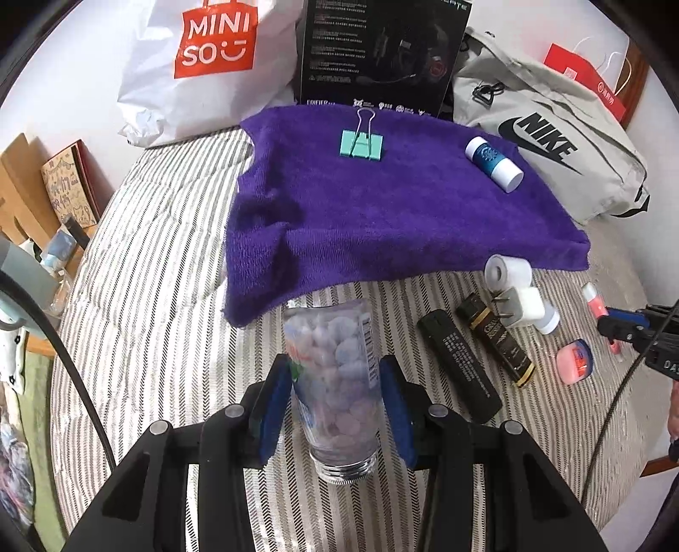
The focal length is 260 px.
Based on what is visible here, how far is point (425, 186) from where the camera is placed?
228mm

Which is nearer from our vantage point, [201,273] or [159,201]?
[201,273]

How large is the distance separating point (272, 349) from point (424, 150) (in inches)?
10.93

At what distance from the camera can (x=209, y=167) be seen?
0.228 m

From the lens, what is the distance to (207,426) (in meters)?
0.066

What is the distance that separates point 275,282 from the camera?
0.143 metres

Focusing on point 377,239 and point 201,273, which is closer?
point 377,239

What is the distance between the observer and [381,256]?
15.7cm

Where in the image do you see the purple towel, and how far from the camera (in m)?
(382, 212), 0.202 m

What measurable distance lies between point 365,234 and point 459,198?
0.484ft

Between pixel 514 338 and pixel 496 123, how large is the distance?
32.0cm

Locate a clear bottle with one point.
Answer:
(335, 382)

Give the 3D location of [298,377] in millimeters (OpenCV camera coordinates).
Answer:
(-15, 34, 103)

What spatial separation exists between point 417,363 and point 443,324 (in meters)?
0.030

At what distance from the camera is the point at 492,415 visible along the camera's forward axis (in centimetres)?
12.7

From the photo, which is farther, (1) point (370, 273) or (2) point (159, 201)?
(2) point (159, 201)

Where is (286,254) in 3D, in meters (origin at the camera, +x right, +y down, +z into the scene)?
(-0.027, -0.022, 0.139)

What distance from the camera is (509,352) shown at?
0.485 feet

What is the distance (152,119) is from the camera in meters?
0.202
